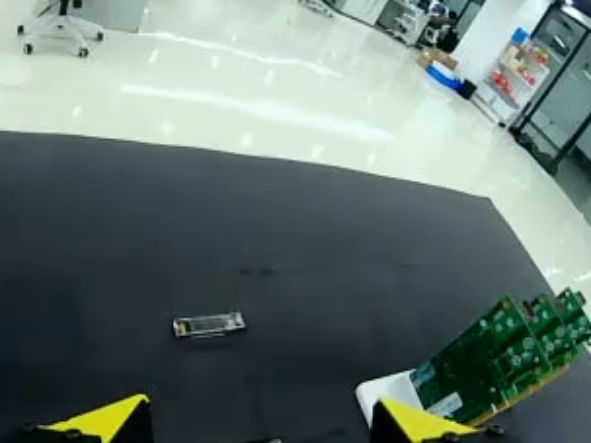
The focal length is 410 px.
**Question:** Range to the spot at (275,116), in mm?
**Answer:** 2457 millimetres

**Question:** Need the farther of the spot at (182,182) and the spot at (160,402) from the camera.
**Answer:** The spot at (182,182)

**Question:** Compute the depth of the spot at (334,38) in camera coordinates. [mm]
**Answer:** 4649 millimetres

